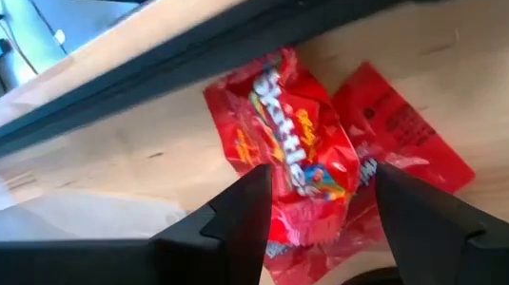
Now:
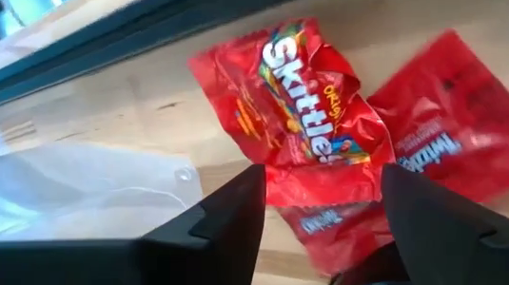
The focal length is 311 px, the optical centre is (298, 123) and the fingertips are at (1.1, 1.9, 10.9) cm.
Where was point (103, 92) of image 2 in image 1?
[95, 143]
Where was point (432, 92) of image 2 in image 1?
[358, 120]
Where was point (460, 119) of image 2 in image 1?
[384, 143]
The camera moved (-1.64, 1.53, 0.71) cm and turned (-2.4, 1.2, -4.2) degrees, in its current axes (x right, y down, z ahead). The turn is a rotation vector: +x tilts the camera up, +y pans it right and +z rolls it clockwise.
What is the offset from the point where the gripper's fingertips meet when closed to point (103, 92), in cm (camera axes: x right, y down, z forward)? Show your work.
Match in image 1: (95, 143)
Lens distortion: small
Without the rotation = (95, 143) rotated by (2.4, -1.2, 4.2) degrees = (85, 115)
Disparity in y = 115 - 92 = 23 px
Pixels from centre = 115 - 123 = -8 px
Depth = (focal length * move down - pixels from centre * move ahead) / disparity = (311 * 1.53 - (-8) * 0.71) / 23 = (475.83 - (-5.68)) / 23 = 481.51 / 23 = 20.9 cm
Right of the camera ~ -13.3 cm
Down from the camera ~ -2.1 cm
Offset = (right, down, depth) - fingertips = (-13.3, -2.1, 20.9) - (1.1, 1.9, 10.9) = (-14.4, -4.0, 10.0) cm
Would the fingertips close on that exact spot? no
